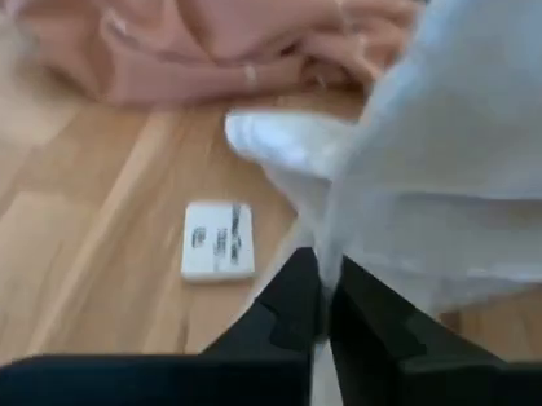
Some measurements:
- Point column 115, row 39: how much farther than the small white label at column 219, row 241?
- Point column 115, row 39 is 4.6 centimeters farther back.
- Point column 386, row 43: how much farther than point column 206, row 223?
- Point column 386, row 43 is 8.3 centimeters farther back.
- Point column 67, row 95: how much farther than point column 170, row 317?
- Point column 67, row 95 is 9.2 centimeters farther back.
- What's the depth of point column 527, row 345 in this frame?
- 19.8 centimeters from the camera.
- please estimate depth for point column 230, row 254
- Roughly 20.7 centimeters.
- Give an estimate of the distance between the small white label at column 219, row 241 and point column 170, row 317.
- I'd say 4.5 centimeters.
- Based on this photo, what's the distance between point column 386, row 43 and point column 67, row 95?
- Roughly 22.4 centimeters.
